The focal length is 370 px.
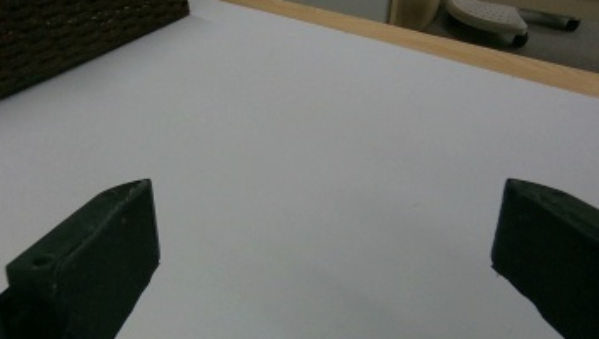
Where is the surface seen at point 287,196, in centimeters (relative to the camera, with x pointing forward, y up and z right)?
(28.0, -2.1, -0.9)

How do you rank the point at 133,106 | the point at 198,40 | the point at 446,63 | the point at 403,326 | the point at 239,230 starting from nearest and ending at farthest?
the point at 403,326, the point at 239,230, the point at 133,106, the point at 446,63, the point at 198,40

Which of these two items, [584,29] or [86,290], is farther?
[584,29]

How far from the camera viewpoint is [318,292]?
224 mm

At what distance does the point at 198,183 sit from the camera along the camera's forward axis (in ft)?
0.96

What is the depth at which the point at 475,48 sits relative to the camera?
0.48m

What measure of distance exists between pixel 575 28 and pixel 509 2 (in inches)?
32.40

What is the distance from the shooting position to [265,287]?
0.23m

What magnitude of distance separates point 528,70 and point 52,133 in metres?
0.51

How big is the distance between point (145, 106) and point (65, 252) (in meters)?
0.34

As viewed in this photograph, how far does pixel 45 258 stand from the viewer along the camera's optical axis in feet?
0.21

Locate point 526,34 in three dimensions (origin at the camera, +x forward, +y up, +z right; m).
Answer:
(1.690, 0.610, 1.026)

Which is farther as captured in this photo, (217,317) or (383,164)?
(383,164)

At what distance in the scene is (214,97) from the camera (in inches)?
14.92

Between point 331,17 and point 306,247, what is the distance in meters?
0.42

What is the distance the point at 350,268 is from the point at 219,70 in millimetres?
282

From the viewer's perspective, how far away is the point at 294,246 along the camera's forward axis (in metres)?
0.25

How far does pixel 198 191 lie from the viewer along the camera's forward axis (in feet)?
0.94

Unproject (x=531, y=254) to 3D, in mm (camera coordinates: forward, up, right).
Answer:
(77, -18, 48)

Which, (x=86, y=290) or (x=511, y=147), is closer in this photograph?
(x=86, y=290)

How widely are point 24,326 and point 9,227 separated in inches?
10.41

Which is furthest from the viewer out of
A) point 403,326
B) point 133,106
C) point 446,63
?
point 446,63

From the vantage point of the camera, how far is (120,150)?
0.32 meters
